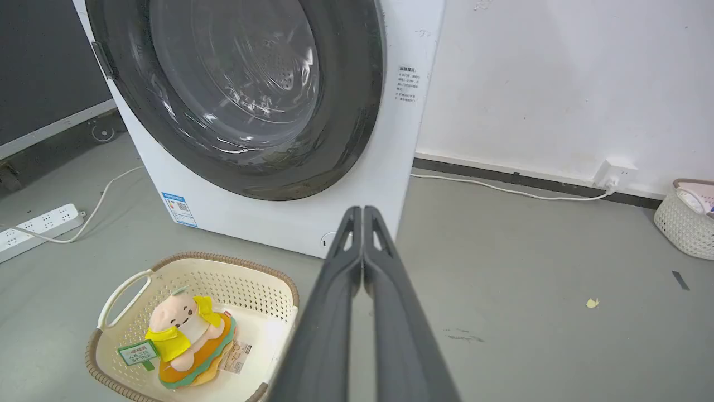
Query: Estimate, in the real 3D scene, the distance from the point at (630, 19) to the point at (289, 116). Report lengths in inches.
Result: 34.9
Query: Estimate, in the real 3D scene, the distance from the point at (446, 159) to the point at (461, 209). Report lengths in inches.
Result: 8.1
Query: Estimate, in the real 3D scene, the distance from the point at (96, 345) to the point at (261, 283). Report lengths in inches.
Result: 10.1
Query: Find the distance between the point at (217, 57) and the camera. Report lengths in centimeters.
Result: 48.6
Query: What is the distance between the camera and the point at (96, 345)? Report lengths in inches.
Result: 15.5
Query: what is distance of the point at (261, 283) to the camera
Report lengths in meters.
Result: 0.531
